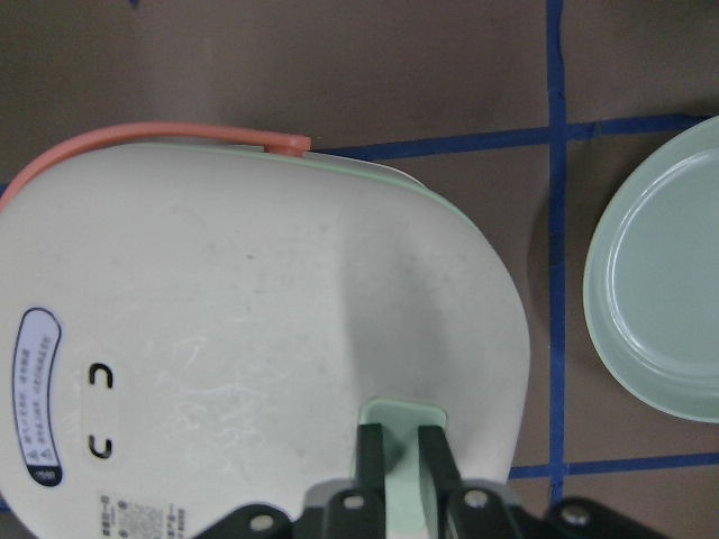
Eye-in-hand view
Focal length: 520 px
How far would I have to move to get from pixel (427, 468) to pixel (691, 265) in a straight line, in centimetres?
27.1 cm

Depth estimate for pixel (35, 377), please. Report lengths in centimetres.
16.5 cm

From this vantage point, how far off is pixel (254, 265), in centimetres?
15.6 cm

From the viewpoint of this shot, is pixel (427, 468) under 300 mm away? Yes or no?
yes

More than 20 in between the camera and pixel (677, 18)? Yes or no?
no

